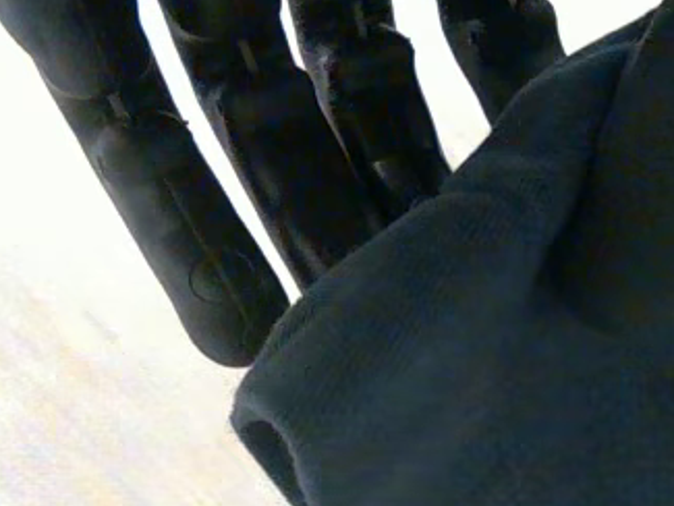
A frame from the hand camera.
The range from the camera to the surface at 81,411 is 25.6 in.
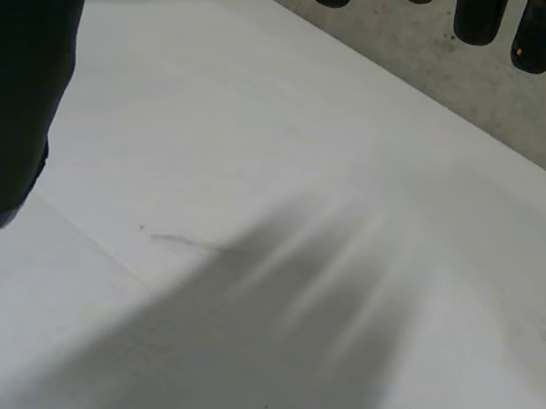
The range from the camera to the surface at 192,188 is 10.7 in.
